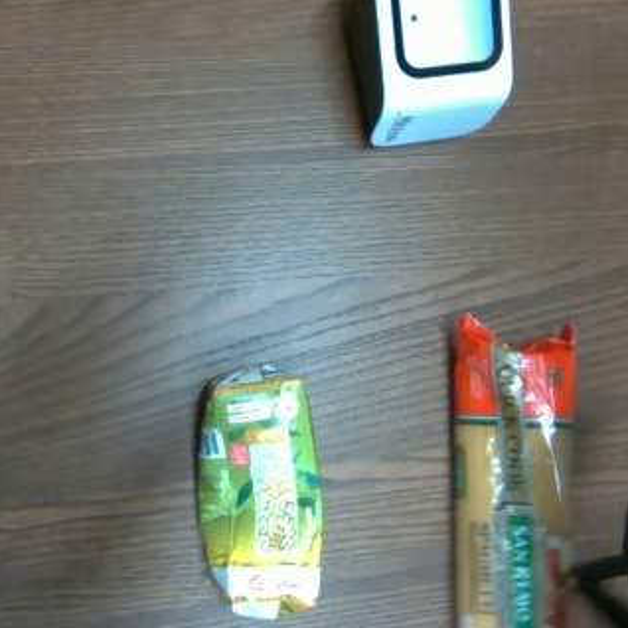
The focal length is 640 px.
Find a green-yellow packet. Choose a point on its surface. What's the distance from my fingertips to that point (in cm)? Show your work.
Where the fingertips would meet: at (278, 501), depth ≈ 9.5 cm
Green-yellow packet: at (261, 506), depth ≈ 37.0 cm
Forward = object depth − fingertip depth = 37.0 − 9.5 = 27.5 cm
Right of the fingertips ≈ -1.3 cm
Down from the fingertips ≈ 10.0 cm
Straight-line distance = √(forward² + right² + down²) = √(27.5² + (-1.3)² + 10.0²) = 29.3 cm
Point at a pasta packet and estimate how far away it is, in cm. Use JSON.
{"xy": [514, 382], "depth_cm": 42.6}
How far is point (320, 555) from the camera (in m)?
0.373
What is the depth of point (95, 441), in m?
0.394
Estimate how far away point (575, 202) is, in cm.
47.3
